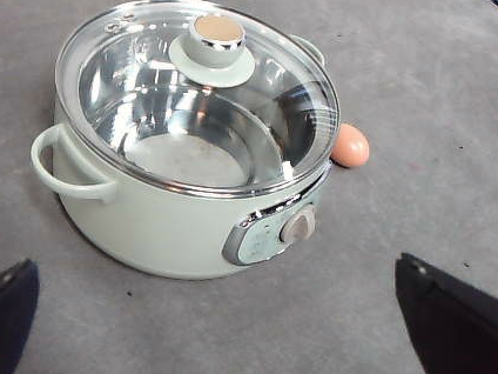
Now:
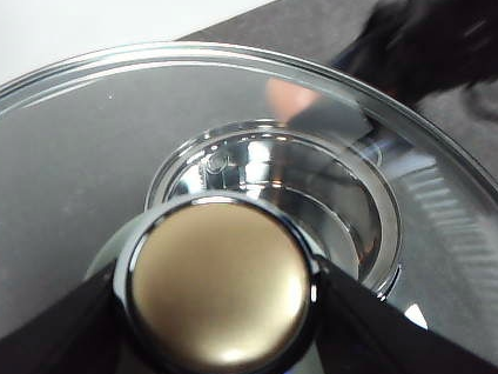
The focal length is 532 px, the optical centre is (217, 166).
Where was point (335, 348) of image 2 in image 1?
on the gripper
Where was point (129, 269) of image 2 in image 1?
moved
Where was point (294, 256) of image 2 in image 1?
moved
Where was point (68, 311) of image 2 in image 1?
on the gripper
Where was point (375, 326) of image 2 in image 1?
on the gripper
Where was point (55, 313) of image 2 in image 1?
on the gripper
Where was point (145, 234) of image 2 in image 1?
moved
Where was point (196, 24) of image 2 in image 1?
out of view
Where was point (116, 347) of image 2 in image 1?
on the gripper
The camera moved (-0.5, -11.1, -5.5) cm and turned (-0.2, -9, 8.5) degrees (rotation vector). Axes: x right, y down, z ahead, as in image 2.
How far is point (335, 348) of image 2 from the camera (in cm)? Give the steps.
In image 1: it moves with the camera, so can't triangulate
Estimated depth ≈ 10.7 cm
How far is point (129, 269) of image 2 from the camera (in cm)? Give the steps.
In image 1: it moved, so can't triangulate
Estimated depth ≈ 10.8 cm
